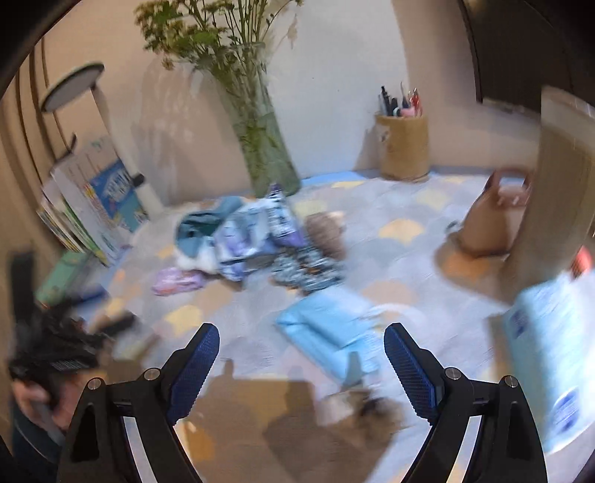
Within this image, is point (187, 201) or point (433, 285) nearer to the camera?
point (433, 285)

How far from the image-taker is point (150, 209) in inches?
19.18

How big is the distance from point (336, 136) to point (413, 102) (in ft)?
0.55

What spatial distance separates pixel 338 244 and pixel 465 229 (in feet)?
0.49

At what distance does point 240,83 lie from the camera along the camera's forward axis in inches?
10.87

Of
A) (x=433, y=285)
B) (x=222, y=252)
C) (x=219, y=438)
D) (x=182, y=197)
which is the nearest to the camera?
(x=219, y=438)

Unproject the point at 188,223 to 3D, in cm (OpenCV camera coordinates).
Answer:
(-15.0, -5.1, 28.2)

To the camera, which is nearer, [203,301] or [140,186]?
[203,301]

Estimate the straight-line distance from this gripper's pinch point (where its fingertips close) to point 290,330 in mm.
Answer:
73

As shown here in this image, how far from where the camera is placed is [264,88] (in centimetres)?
29.0

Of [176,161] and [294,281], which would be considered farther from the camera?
[176,161]

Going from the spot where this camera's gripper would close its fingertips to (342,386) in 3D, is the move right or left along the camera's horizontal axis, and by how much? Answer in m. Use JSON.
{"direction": "right", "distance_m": 0.033}

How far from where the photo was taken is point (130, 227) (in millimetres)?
486

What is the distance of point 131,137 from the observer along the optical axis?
405mm

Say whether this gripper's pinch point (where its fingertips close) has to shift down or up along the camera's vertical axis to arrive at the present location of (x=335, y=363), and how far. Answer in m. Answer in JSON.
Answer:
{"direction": "down", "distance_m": 0.043}

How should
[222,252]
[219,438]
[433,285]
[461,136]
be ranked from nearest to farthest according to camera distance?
1. [219,438]
2. [433,285]
3. [222,252]
4. [461,136]

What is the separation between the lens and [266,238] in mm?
244

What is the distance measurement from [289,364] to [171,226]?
0.41 meters

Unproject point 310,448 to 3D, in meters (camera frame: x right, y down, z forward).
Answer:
(0.008, 0.140, 0.130)

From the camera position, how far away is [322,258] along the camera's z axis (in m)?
0.23

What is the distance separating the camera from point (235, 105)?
0.31m

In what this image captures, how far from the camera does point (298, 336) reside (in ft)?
0.63

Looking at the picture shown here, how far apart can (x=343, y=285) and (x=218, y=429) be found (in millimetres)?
186

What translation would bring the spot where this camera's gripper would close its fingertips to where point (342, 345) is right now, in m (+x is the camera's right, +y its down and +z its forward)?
(0.032, 0.028, 0.038)

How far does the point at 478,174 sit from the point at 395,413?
0.45 metres

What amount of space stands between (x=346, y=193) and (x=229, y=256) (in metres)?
0.22

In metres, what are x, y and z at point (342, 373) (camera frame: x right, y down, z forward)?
(0.033, 0.088, 0.162)
